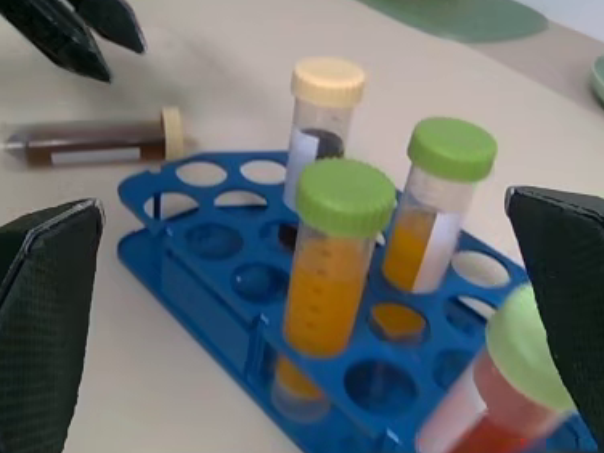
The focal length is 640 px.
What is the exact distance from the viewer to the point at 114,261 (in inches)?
13.42

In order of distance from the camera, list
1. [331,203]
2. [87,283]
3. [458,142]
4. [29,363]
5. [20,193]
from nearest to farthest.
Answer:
[29,363]
[87,283]
[331,203]
[458,142]
[20,193]

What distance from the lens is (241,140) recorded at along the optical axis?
17.99 inches

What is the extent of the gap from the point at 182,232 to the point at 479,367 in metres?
0.160

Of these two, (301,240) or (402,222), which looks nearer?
(301,240)

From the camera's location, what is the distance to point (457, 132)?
26.4 centimetres

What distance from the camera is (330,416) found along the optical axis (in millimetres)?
268

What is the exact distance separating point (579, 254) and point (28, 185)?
1.186 feet

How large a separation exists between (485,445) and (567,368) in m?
0.116

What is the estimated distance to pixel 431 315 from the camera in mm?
281

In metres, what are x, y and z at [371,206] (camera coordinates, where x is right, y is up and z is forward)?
(0.023, 0.007, 0.212)

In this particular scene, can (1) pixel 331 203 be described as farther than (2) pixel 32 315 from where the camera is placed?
Yes

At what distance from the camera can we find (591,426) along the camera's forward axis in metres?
0.085

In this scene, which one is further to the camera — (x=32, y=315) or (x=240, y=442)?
(x=240, y=442)

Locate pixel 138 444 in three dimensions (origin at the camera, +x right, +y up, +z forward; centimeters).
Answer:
(-6.7, -9.0, 26.0)

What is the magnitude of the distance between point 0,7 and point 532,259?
0.339 metres

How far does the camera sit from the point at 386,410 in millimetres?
247

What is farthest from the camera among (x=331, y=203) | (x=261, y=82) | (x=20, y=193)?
(x=261, y=82)

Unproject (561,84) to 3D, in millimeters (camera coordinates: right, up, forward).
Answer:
(253, 139, 631)

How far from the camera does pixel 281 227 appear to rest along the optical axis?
12.60 inches

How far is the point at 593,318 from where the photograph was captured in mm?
83

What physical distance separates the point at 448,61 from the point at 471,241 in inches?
14.03

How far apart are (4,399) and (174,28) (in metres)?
0.597
